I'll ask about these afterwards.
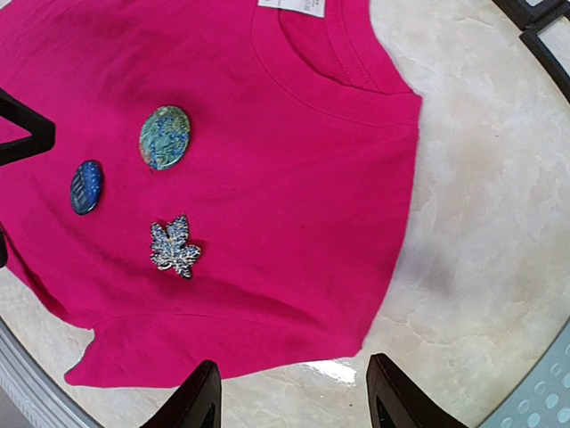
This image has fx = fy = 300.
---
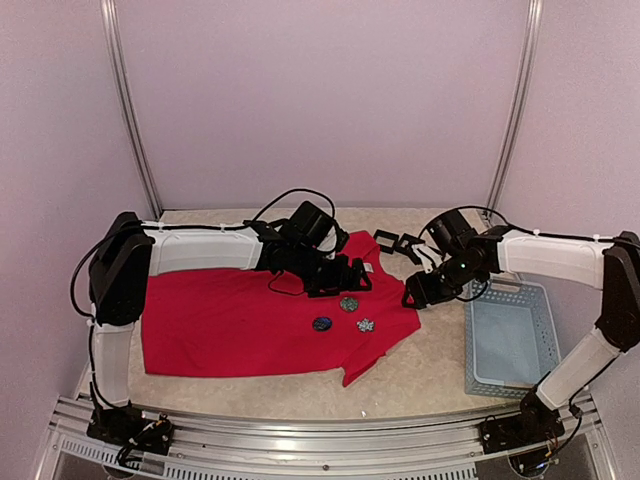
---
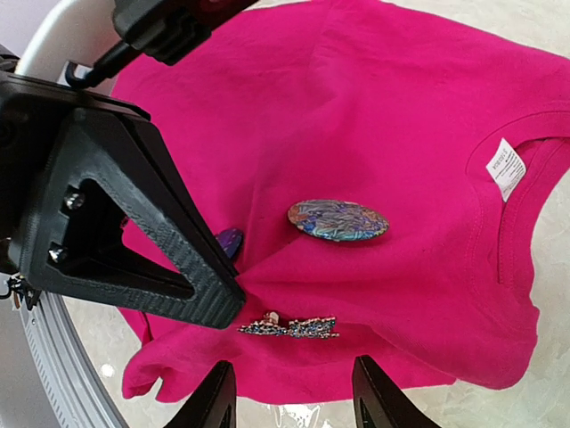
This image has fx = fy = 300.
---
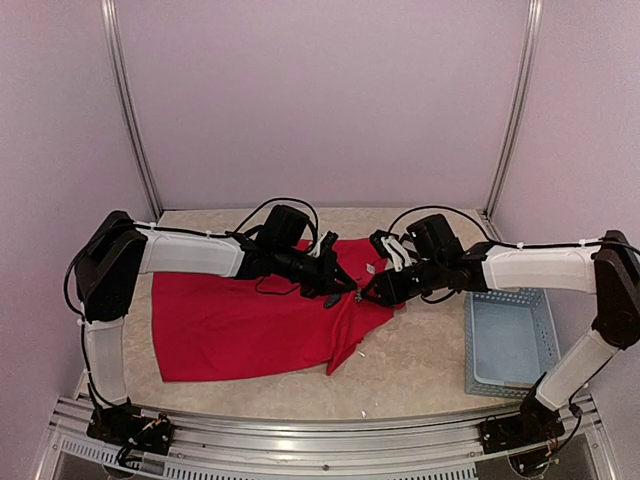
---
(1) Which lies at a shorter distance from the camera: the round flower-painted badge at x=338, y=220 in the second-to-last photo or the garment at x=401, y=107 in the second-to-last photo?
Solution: Should be the round flower-painted badge.
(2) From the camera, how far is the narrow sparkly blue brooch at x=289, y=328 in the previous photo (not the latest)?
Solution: The depth is 109 mm.
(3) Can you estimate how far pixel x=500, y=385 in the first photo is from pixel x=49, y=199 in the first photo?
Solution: approx 387 mm
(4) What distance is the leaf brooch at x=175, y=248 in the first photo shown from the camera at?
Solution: The depth is 182 mm.
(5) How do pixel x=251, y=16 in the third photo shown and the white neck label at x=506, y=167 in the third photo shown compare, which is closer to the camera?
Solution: I'd say the white neck label at x=506, y=167 in the third photo shown.
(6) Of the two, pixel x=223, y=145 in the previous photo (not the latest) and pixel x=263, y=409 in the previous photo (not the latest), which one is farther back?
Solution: Pixel x=223, y=145 in the previous photo (not the latest).
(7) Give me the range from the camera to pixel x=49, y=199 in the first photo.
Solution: That's 221 mm.
